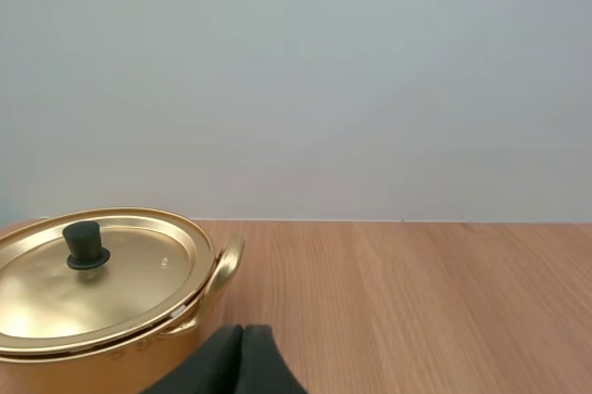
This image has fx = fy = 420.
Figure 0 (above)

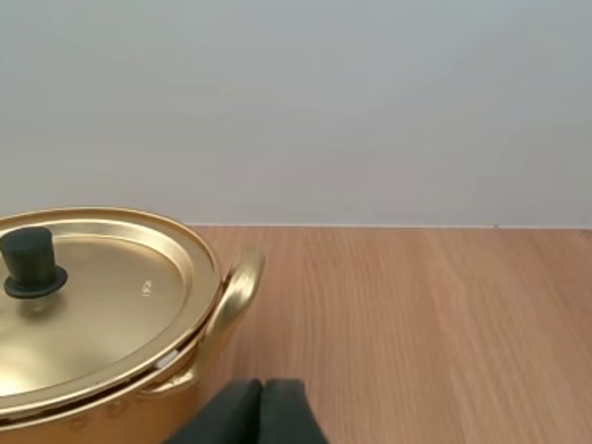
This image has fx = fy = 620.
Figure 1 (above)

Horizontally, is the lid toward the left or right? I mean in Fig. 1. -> Left.
